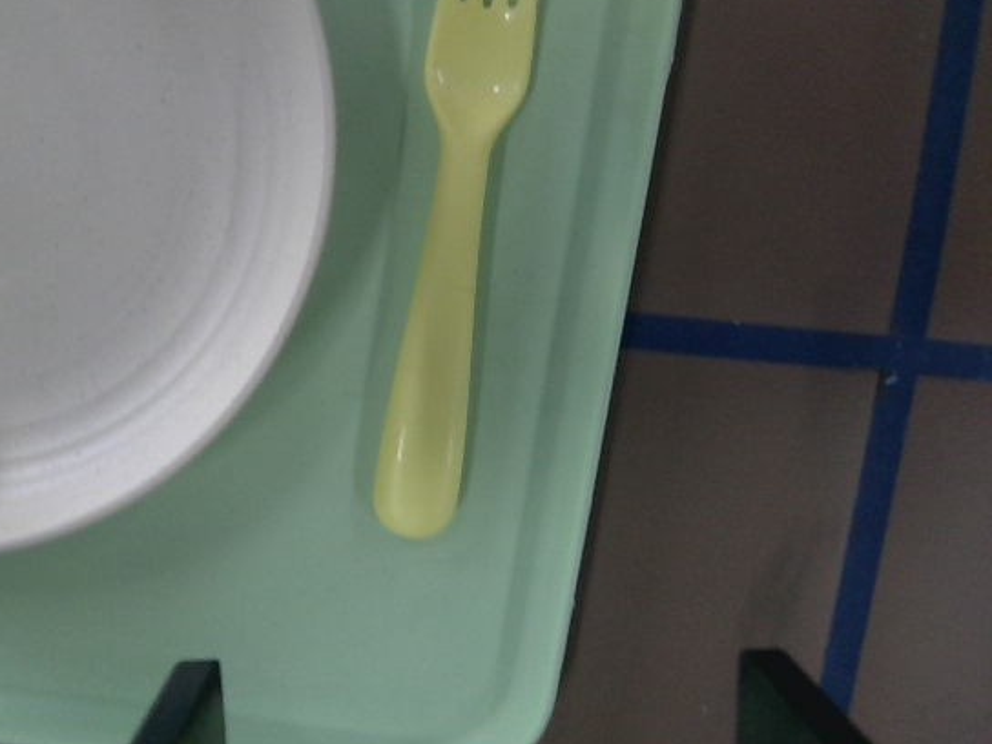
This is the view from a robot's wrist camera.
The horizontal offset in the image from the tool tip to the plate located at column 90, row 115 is 92 mm to the left.
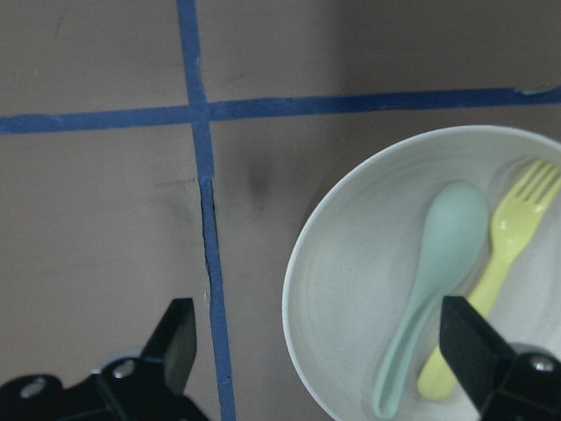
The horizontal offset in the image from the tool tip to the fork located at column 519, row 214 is 112 mm to the right.
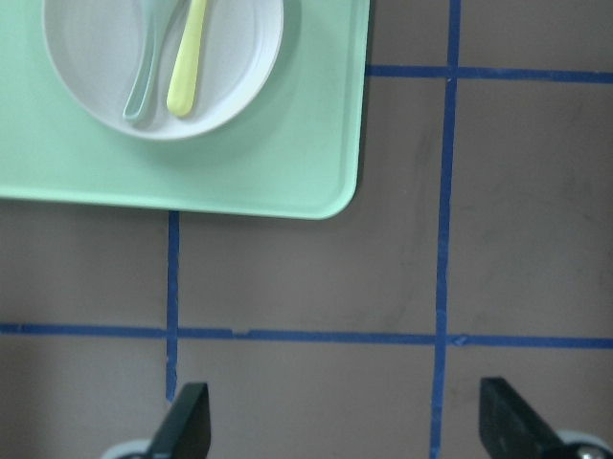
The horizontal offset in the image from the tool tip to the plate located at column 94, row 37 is 201 mm to the left.
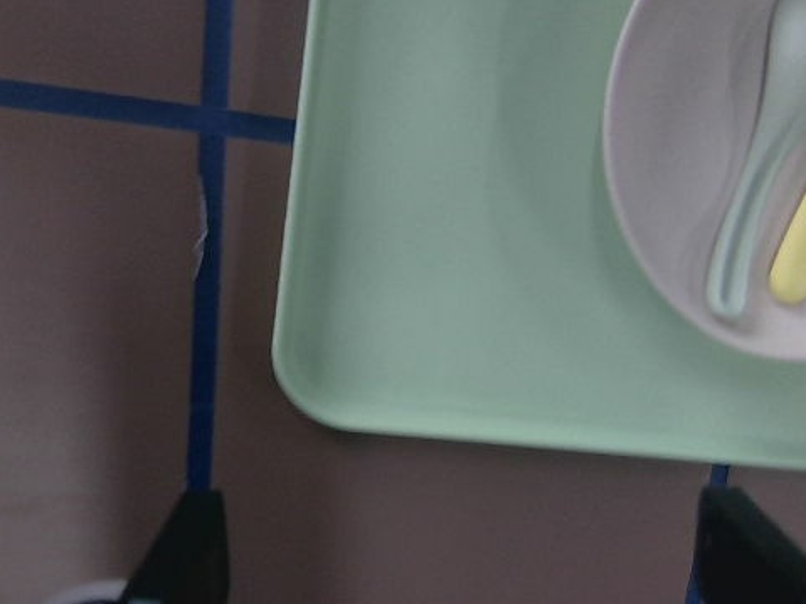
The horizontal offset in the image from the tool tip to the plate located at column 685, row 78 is 94 mm to the right.
